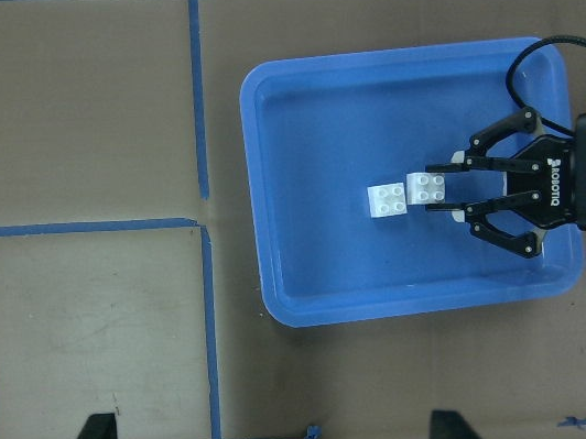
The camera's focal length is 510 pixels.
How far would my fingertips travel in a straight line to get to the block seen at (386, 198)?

39.8 centimeters

